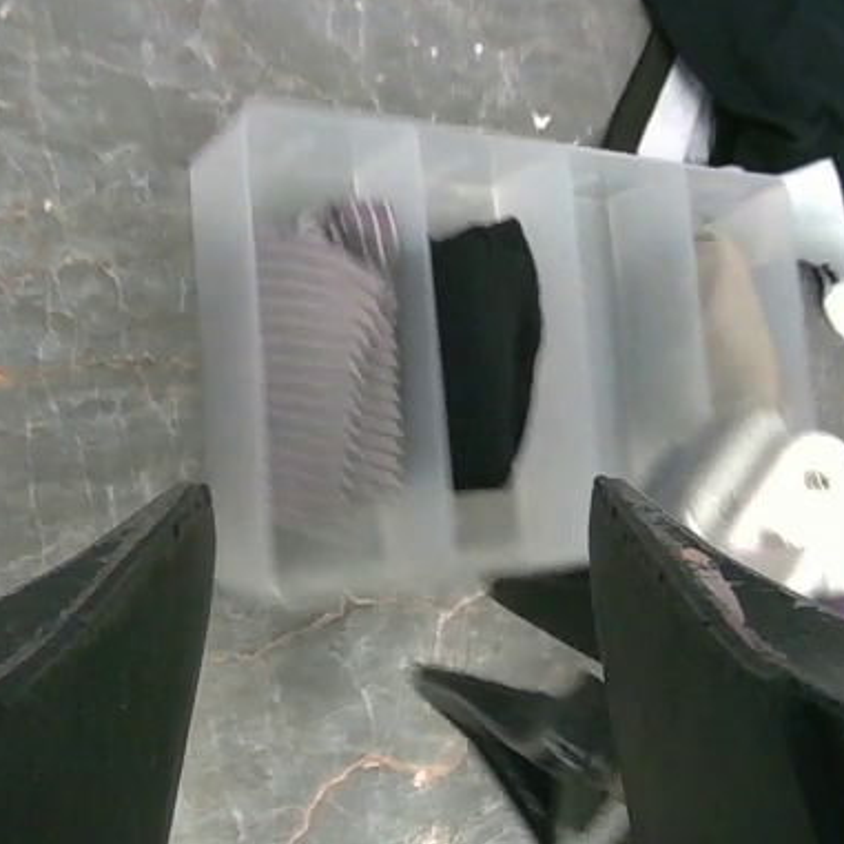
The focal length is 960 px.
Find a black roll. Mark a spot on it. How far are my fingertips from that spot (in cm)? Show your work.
Where the fingertips would meet: at (398, 505), depth ≈ 14.9 cm
Black roll: at (488, 351), depth ≈ 37.2 cm
Forward = object depth − fingertip depth = 37.2 − 14.9 = 22.3 cm
Right of the fingertips ≈ 3.2 cm
Down from the fingertips ≈ -3.2 cm
Straight-line distance = √(forward² + right² + down²) = √(22.3² + 3.2² + (-3.2)²) = 22.8 cm
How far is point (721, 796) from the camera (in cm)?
8.7
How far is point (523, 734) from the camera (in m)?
0.261
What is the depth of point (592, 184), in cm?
47.6
